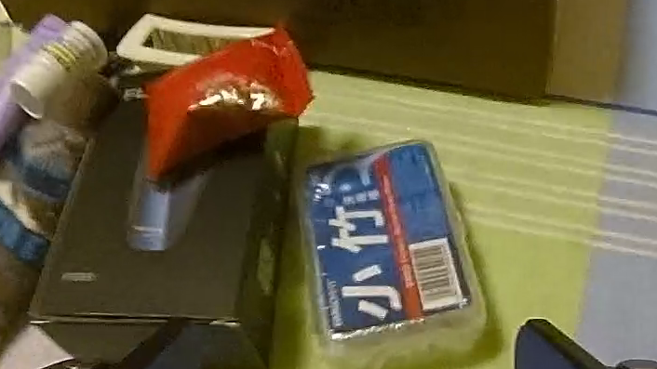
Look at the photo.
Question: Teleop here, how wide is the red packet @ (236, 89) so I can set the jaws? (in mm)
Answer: Roughly 33 millimeters

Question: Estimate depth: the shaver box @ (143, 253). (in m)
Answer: Roughly 0.234 meters

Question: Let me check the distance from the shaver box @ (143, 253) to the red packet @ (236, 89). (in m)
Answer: Roughly 0.066 meters

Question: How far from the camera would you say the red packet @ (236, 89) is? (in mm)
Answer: Roughly 244 millimeters

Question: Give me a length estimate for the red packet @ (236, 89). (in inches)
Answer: Roughly 2.5 inches

